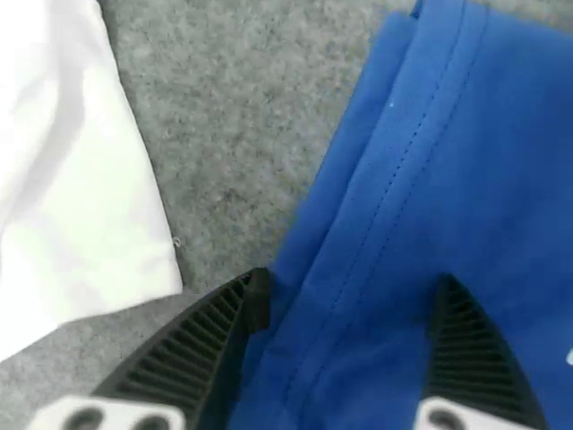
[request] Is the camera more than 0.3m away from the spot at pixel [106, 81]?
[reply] no
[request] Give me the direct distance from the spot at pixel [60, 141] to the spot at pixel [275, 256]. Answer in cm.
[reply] About 7.5cm apart.
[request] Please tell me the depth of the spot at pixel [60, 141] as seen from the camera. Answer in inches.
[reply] The camera is 4.9in from the spot at pixel [60, 141].
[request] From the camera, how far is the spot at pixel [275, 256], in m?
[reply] Around 0.123m.
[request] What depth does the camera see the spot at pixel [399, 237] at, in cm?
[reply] 11.8cm from the camera.
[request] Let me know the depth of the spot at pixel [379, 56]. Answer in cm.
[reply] The spot at pixel [379, 56] sits about 11.9cm away.
